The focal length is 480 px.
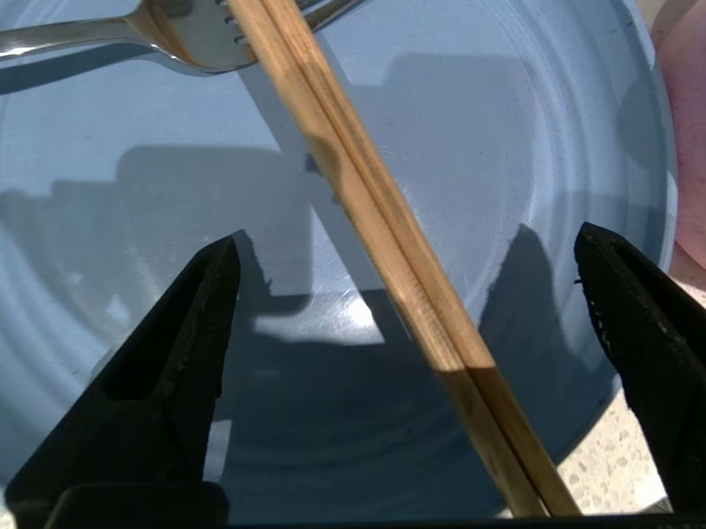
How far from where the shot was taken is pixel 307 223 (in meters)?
0.136

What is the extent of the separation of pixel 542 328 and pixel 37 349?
13.6 centimetres

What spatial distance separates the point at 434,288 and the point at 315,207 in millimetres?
45

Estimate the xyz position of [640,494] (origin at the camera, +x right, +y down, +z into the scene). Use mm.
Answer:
(90, 72, 141)

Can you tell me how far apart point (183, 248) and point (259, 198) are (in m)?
0.025

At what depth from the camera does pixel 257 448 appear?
0.129 m

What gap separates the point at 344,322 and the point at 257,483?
48 mm

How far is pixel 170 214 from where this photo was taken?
0.132 metres

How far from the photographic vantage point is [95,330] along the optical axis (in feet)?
0.421

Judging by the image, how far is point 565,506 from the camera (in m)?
0.104

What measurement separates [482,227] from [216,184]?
0.077 m

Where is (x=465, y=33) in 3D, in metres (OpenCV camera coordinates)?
(0.034, -0.070, 0.143)

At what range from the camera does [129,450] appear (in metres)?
0.067

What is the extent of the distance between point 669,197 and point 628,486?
3.54 inches

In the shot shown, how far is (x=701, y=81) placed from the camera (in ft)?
0.364

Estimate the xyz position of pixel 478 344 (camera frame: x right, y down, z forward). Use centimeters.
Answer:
(3.0, 1.9, 11.1)

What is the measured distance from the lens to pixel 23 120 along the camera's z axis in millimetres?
130

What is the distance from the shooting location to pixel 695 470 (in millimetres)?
71
